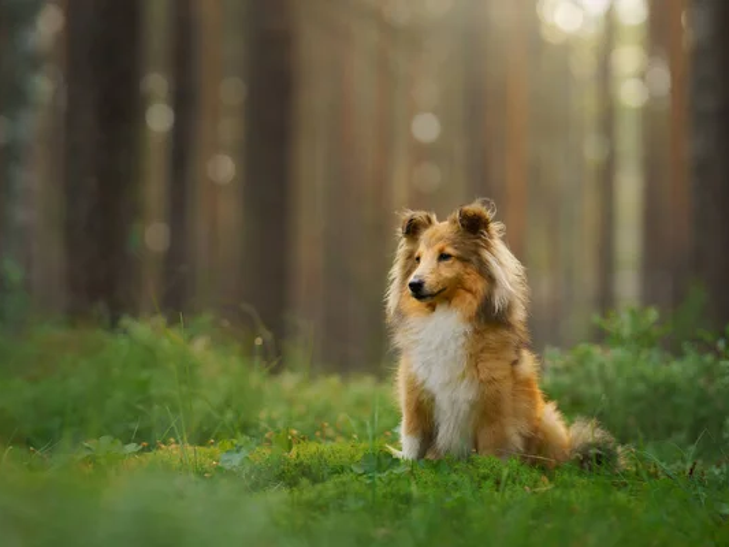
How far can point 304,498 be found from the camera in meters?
3.92

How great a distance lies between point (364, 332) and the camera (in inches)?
950

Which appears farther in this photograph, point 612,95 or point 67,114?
point 612,95

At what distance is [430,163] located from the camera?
32600 mm

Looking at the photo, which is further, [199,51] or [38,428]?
[199,51]

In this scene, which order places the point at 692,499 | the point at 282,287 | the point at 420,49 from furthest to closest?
the point at 420,49
the point at 282,287
the point at 692,499

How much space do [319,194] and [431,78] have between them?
642 centimetres

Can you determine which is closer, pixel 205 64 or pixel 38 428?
pixel 38 428

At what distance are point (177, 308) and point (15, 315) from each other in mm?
4920

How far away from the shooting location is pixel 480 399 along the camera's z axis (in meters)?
4.87

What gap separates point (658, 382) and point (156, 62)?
2528cm

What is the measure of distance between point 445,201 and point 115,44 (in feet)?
80.3

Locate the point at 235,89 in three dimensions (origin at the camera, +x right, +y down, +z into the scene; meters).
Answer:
(-4.62, -6.61, 30.39)

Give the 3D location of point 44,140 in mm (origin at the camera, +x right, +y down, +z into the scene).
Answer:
(-12795, -5331, 33702)

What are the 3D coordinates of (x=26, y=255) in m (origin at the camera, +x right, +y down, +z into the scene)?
(-13.09, -0.72, 32.67)

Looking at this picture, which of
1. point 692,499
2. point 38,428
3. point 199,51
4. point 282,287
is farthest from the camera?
point 199,51

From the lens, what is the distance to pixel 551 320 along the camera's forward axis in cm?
3423

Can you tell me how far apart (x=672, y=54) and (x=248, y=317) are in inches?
503

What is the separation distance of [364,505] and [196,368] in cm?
299

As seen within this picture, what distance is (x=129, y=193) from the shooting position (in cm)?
1059

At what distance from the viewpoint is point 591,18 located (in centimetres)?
3225

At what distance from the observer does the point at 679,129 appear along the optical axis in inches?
698

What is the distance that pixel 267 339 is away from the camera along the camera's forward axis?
6908 millimetres
